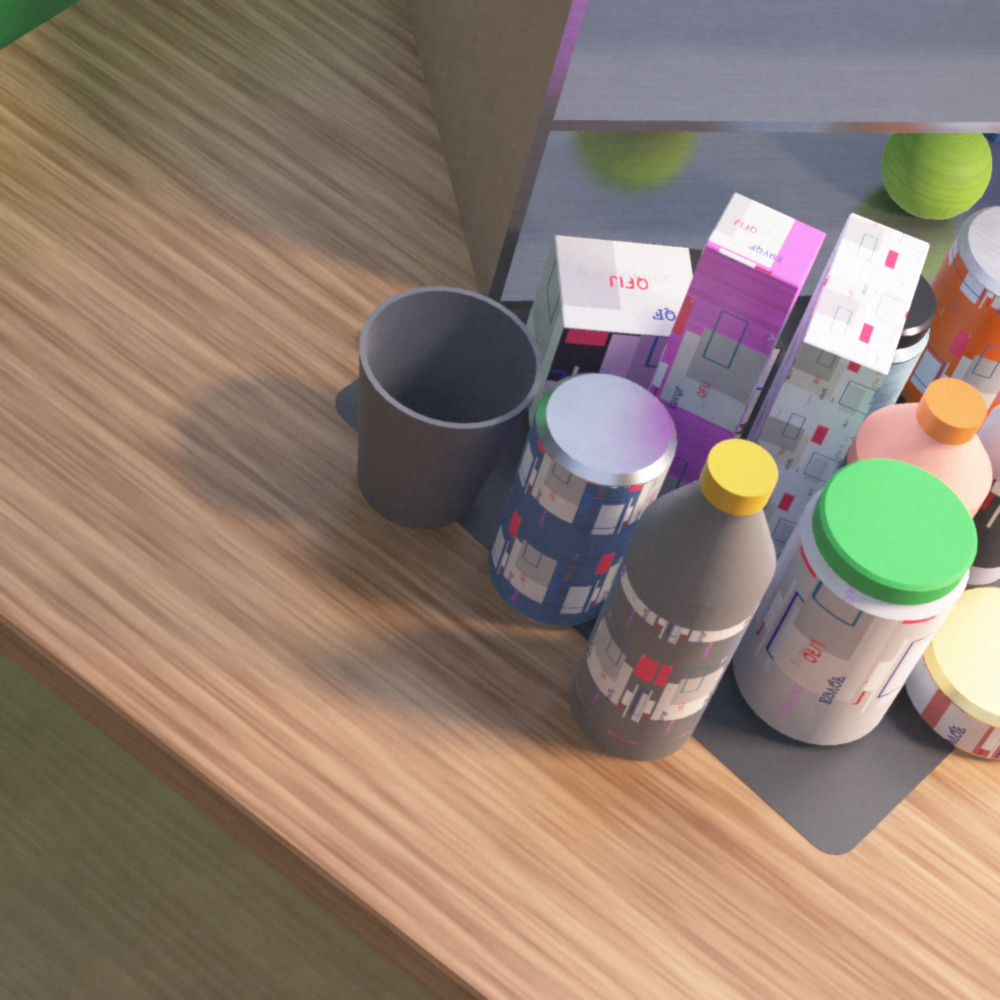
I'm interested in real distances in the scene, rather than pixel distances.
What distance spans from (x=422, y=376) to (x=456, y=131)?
0.197m

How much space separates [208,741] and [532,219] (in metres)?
0.385

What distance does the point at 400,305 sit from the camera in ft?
3.404

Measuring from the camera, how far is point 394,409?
3.264 ft

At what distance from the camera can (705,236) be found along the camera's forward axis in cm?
123.2

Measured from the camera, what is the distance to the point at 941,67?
1151 mm

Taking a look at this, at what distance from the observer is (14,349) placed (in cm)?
109.4

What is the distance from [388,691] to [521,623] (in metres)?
0.080

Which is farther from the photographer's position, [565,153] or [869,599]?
[565,153]

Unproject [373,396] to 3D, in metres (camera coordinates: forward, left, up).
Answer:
(1.004, 0.059, 0.048)

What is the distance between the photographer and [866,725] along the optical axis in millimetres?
1034

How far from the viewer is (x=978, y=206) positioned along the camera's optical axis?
4.246 ft

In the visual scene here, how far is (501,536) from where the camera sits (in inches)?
40.83

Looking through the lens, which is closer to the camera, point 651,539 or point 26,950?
point 651,539

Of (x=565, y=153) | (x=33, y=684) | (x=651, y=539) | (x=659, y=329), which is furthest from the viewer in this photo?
(x=33, y=684)

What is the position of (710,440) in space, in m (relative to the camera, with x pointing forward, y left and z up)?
(1.036, -0.101, 0.029)

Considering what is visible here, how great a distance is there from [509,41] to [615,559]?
0.282 metres
